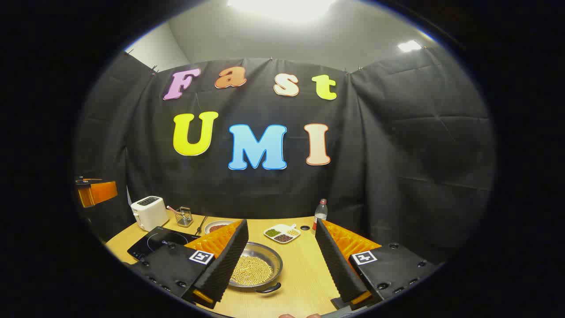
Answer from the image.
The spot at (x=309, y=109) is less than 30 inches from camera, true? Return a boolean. false
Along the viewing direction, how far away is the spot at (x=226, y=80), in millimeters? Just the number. 764
